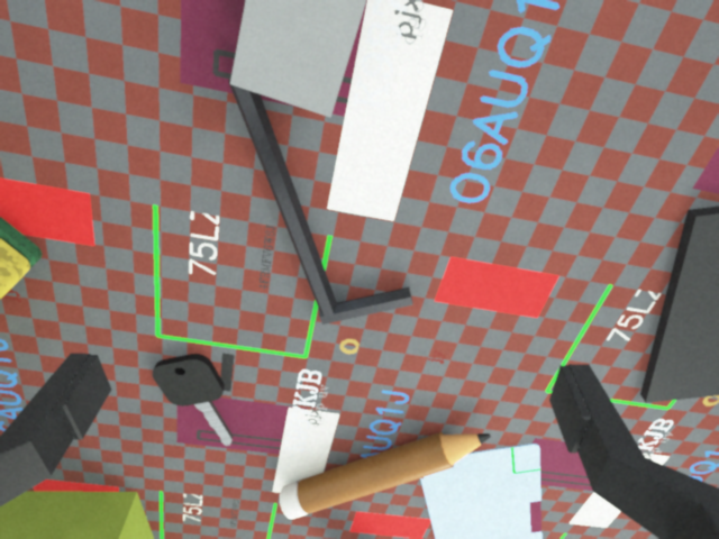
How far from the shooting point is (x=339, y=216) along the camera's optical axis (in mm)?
152

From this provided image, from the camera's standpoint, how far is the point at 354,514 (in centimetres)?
24.3

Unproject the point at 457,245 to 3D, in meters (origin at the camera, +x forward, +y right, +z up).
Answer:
(0.158, 0.032, 0.008)

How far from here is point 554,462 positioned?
0.729 ft

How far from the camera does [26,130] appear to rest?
0.136 m

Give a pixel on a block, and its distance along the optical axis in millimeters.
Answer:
(297, 49), 102 millimeters

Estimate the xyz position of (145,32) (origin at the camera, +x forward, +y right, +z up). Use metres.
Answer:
(0.123, -0.053, 0.059)

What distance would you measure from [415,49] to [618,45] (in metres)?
0.052

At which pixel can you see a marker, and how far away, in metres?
(378, 473), 0.205 metres

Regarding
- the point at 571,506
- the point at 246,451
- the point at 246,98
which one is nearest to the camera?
the point at 246,98

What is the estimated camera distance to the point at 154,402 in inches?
7.75

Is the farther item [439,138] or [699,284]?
[699,284]

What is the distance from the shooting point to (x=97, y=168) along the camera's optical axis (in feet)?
0.467

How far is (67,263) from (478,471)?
187 millimetres

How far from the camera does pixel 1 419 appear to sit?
201 mm

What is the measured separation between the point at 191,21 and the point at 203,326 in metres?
0.099

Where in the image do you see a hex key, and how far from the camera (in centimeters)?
(299, 222), 14.6 centimeters

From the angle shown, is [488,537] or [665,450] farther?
[488,537]

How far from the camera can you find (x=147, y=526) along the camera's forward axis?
0.244 m

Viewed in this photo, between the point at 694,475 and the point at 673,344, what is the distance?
0.317 ft

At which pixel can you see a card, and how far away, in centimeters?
(488,495), 23.5 centimeters
